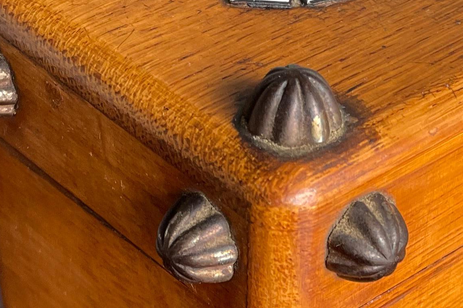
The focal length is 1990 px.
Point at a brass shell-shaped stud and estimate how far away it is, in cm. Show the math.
Pixel: (293, 111)
Endpoints: (246, 114), (342, 109)
Size in pixels = √((342 - 246)² + (114 - 109)²) = 96 px
Real size ≈ 1.2 cm
Depth = focal length × real size / size in pixels = 1990 × 1.2 / 96 = 24.9 cm
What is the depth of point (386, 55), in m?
0.267
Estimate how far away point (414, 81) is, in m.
0.263
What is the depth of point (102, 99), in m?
0.262
